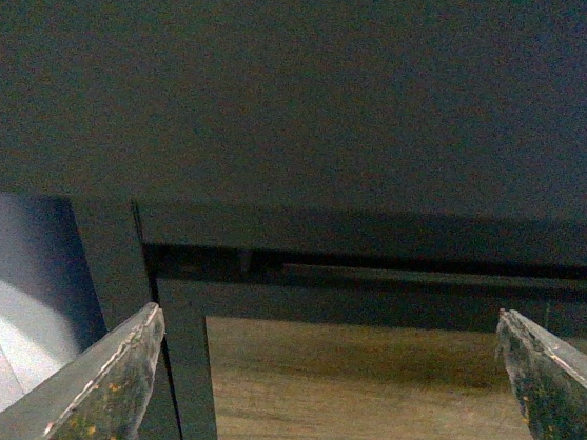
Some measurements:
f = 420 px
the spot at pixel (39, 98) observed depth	0.179 meters
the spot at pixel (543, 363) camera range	0.083 meters
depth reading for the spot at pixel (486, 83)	0.169 meters
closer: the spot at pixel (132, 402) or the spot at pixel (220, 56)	The spot at pixel (132, 402)
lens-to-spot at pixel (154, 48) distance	0.169 meters
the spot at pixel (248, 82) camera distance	0.173 meters
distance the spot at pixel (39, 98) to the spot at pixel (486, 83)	0.185 meters
